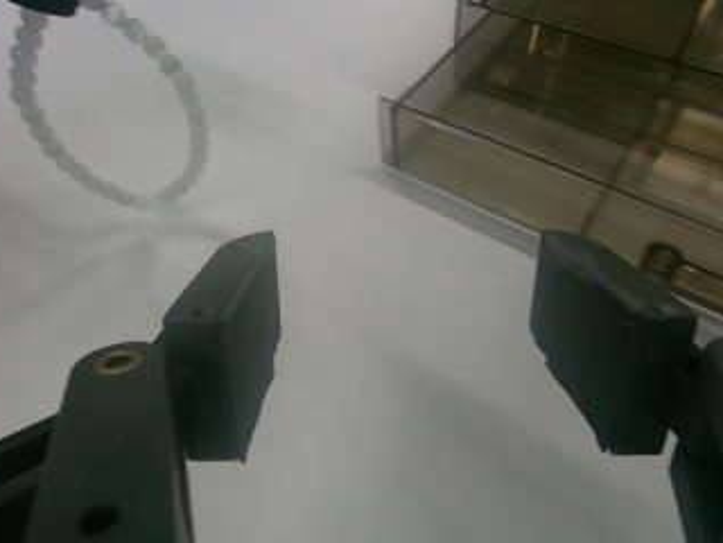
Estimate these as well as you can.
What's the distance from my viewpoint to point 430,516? 0.124m
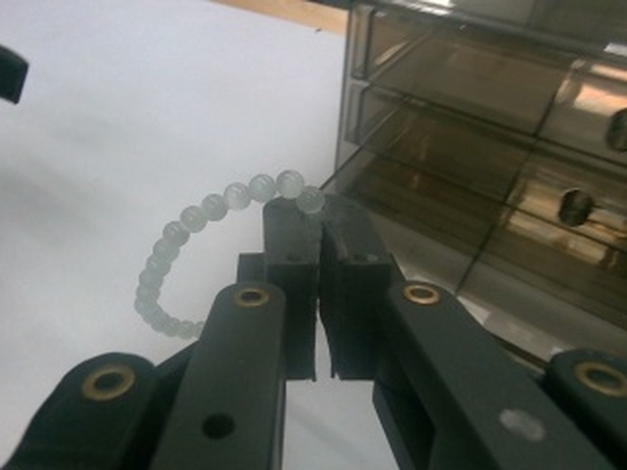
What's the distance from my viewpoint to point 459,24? 0.155m
